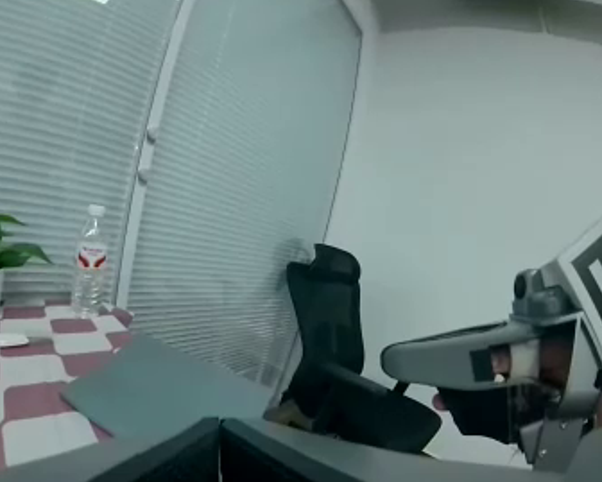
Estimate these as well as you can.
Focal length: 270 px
Query: How distant is pixel <291, 481> from pixel <337, 316>? In feet, please. Leave out the unit.
Result: 4.3
Query: How distant is pixel <466, 248> from pixel <158, 172>? In feet, please. Leave out the unit.
Result: 4.6
Query: How distant is pixel <258, 373> from pixel <76, 120>? In feet, please. Leave out the unit.
Result: 4.4
Query: Which sits in front relative to the camera, pixel <364, 60> or pixel <337, 316>?
Result: pixel <337, 316>
Query: Work out how much farther pixel <76, 120> lies from the camera than pixel <291, 481> does. In feet, please. Leave out the unit.
Result: 1.3
Query: what is distance of pixel <158, 172> to the camera
In feet, please. Leave out the unit.
Result: 2.1
Query: What distance is pixel <466, 248> from the camera at? In feet, please. Leave out the unit.
Result: 4.5
Query: Does pixel <258, 373> fall at a range of less than 2 feet from the camera? Write 1 for yes and 0 for no.
Result: 0
